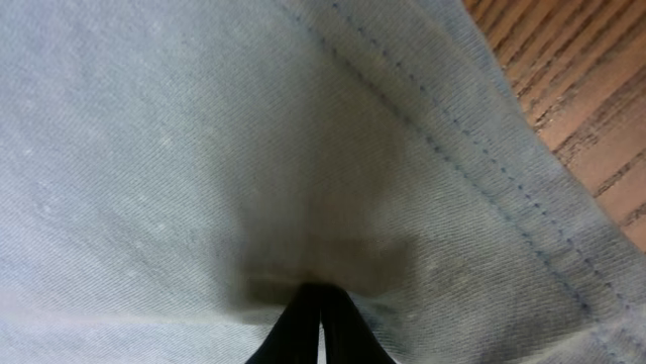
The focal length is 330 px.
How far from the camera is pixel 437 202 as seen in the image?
0.247 feet

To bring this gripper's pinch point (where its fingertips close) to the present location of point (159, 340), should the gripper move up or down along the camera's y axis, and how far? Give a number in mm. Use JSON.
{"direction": "down", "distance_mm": 19}

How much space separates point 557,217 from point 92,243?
0.120 meters

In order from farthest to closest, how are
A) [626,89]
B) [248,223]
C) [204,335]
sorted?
[204,335] → [248,223] → [626,89]

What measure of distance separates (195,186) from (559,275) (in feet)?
0.301

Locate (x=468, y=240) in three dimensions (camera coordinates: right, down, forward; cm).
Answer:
(3.6, 1.4, 7.8)

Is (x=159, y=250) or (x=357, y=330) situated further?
(x=159, y=250)

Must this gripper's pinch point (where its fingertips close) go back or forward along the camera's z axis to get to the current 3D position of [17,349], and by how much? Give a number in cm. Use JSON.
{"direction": "forward", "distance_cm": 2.4}

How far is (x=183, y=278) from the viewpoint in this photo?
9.2 cm

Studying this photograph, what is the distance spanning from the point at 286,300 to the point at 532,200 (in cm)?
6.7

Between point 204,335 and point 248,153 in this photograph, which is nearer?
point 248,153

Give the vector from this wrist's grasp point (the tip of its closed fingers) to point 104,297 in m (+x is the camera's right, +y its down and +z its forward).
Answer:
(-0.065, 0.001, 0.004)

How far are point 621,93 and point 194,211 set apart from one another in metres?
0.095

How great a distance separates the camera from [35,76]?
7.3 centimetres

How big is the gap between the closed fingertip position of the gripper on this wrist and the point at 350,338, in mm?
34

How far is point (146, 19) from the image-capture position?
2.51 inches

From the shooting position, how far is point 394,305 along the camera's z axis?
88 mm

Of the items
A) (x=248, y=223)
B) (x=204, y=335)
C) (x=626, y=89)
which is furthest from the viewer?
(x=204, y=335)

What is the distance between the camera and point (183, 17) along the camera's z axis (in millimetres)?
63

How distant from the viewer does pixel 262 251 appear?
8.7cm

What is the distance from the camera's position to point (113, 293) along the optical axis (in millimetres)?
98

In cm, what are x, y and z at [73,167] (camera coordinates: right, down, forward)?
(-6.3, -0.3, 8.3)

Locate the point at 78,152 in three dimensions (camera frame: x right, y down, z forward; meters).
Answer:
(-0.060, -0.007, 0.081)

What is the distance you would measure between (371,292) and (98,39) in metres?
0.086

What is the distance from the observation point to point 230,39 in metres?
0.064
